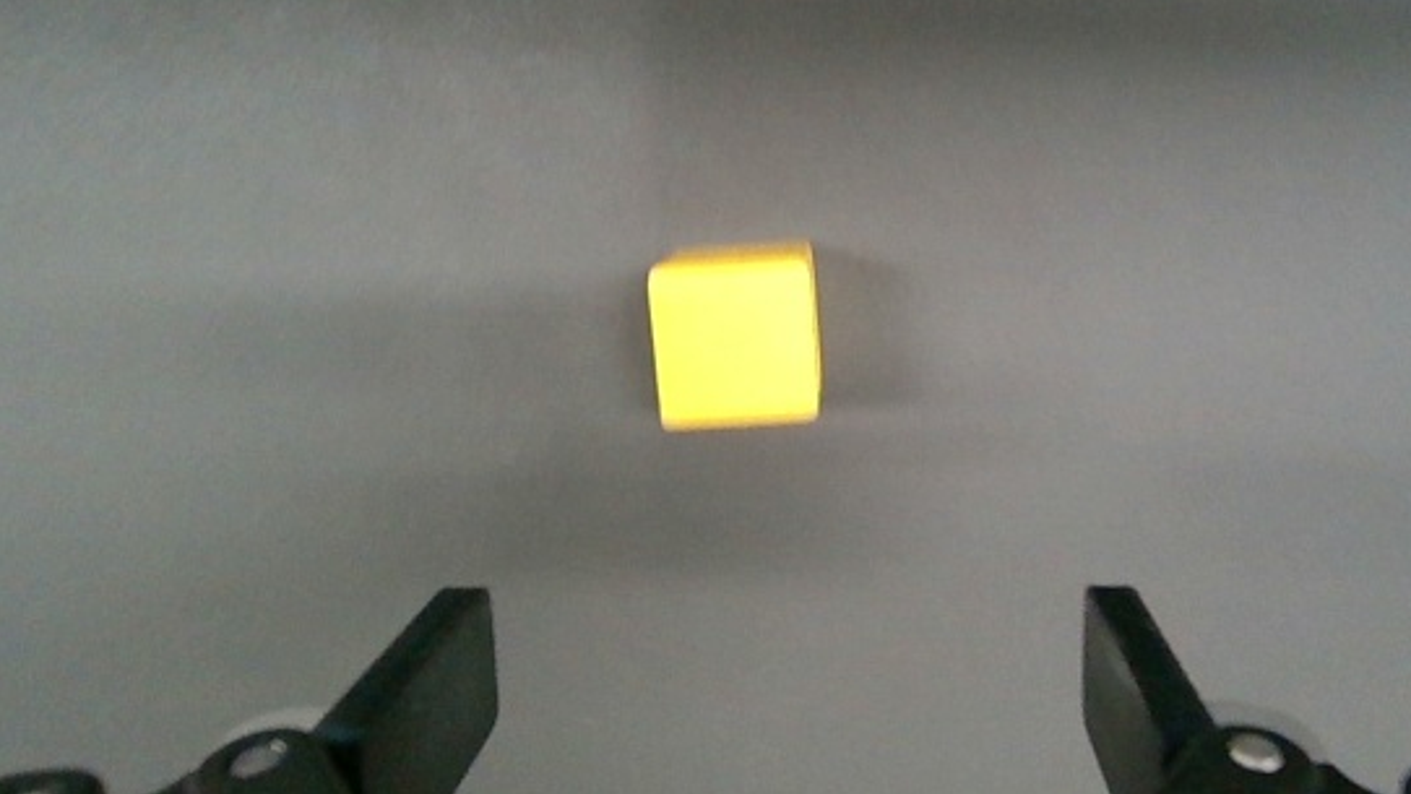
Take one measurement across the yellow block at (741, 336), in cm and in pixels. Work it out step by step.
Physical size ≈ 5.0 cm
Edge pixels: (654, 342), (818, 331)
Size in pixels = sqrt((818 - 654)^2 + (342 - 331)^2) = 164 px
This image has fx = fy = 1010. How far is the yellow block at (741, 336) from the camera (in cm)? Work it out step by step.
Depth = focal length * physical size / size in pixels = 1010 * 5.0 / 164 = 30.8 cm
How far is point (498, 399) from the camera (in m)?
0.37
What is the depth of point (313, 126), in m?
0.35
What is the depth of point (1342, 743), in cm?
38.7
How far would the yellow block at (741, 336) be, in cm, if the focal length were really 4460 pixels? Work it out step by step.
Depth = focal length * physical size / size in pixels = 4460 * 5.0 / 164 = 136.0 cm
